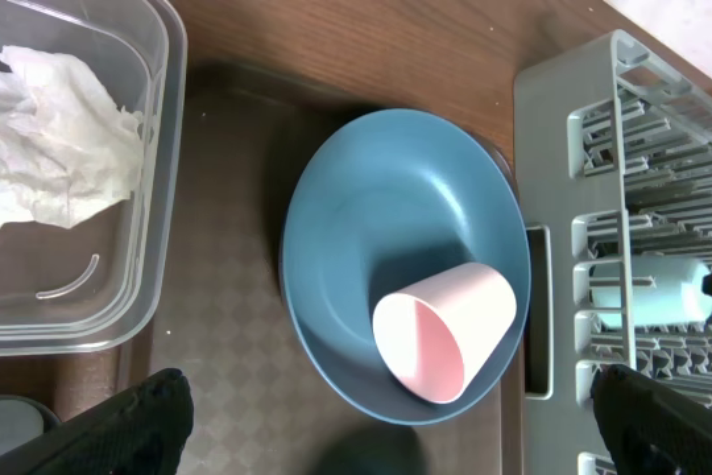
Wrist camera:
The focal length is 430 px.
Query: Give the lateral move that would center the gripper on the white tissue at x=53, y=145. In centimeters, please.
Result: 12.8 centimeters left.
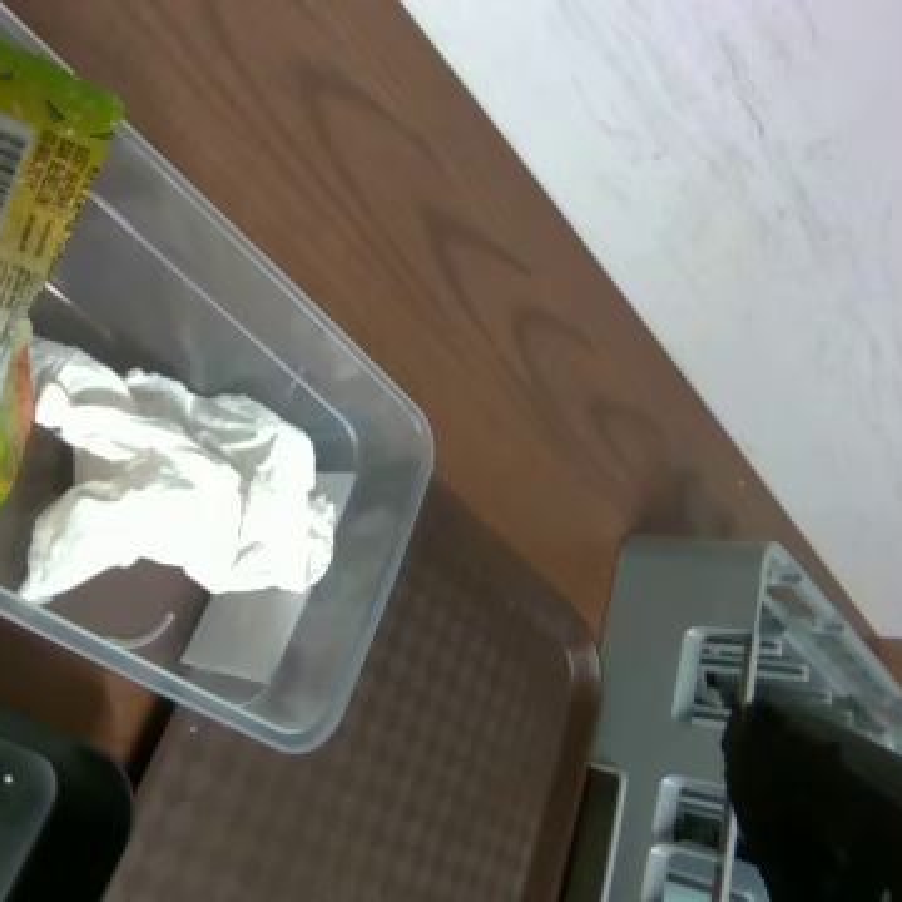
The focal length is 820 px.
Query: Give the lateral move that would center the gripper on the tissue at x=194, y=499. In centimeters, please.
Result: 4.9 centimeters left.
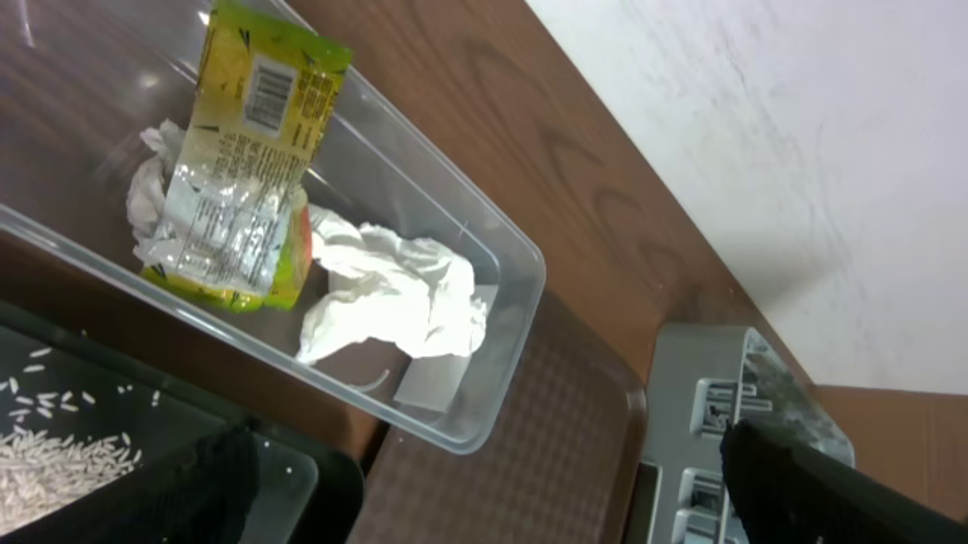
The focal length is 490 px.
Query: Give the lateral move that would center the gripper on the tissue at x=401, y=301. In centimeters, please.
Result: 4.9 centimeters left.
